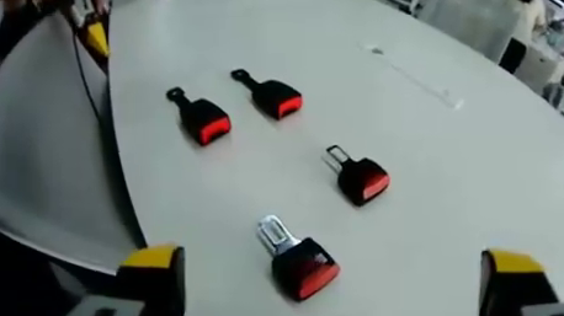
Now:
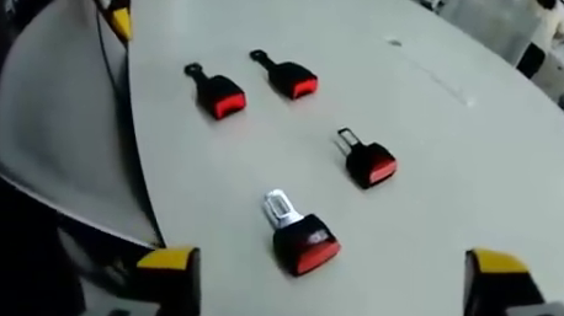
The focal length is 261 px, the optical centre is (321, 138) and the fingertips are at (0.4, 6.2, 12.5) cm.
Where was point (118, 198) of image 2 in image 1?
[110, 236]
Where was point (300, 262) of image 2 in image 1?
[301, 288]
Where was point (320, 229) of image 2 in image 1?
[318, 253]
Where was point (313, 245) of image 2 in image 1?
[312, 269]
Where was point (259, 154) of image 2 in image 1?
[248, 178]
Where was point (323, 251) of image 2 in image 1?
[323, 275]
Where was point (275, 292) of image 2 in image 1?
out of view
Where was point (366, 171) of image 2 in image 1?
[359, 188]
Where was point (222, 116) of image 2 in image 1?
[207, 141]
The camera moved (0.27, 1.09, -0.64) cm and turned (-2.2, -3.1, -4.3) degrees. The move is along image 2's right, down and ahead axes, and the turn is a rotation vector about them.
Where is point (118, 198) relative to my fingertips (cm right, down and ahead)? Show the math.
Match in image 1: (110, 236)
Lens distortion: too large to triangulate
Depth ≈ 20.7 cm
Right of the camera ≈ -21.2 cm
Down from the camera ≈ 6.3 cm
Offset = (right, down, depth) - fingertips = (-21.2, 6.3, 20.7) - (0.4, 6.2, 12.5) = (-21.6, 0.1, 8.2) cm
Between the fingers? no
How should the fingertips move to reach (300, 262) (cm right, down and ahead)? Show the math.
Match in image 1: (301, 288)
Lens distortion: too large to triangulate
Depth ≈ 20.9 cm
Right of the camera ≈ -1.9 cm
Down from the camera ≈ 10.8 cm
Offset = (right, down, depth) - fingertips = (-1.9, 10.8, 20.9) - (0.4, 6.2, 12.5) = (-2.3, 4.6, 8.4) cm
Between the fingers? no
